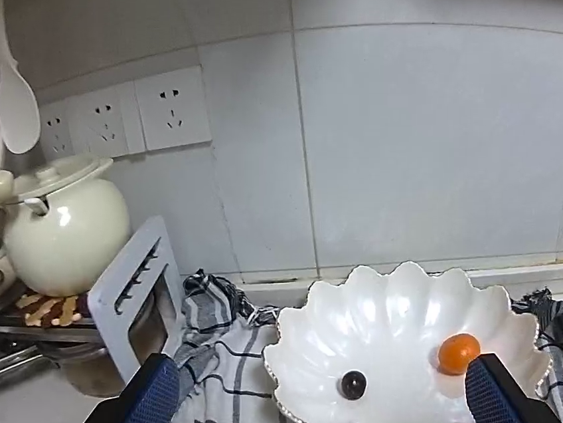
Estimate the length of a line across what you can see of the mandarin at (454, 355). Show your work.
True span ~ 5.3 cm
Edges: (440, 373), (472, 334)
Apparent span = sqrt((472 - 440)**2 + (373 - 334)**2) = 50 px
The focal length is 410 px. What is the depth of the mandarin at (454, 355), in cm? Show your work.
Distance = focal length * true span / apparent span = 410 * 5.3 / 50 = 43.5 cm
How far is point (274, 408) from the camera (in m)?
0.411
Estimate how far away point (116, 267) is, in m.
0.360
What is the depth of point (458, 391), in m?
0.396
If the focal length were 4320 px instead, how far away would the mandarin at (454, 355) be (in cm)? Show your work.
Distance = focal length * true span / apparent span = 4320 * 5.3 / 50 = 457.9 cm
